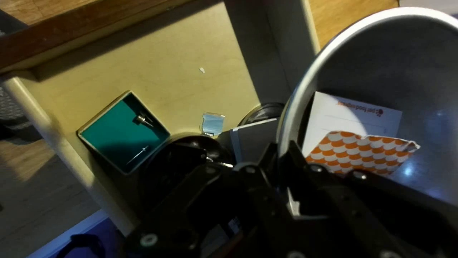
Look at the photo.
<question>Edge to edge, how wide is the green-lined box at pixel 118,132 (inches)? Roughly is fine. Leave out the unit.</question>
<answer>3</answer>
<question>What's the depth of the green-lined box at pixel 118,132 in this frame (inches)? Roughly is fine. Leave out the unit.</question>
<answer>11</answer>
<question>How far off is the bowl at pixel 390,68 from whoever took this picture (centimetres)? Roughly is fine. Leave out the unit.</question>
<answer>19</answer>
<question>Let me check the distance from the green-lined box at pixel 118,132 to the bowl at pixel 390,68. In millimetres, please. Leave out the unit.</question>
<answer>264</answer>
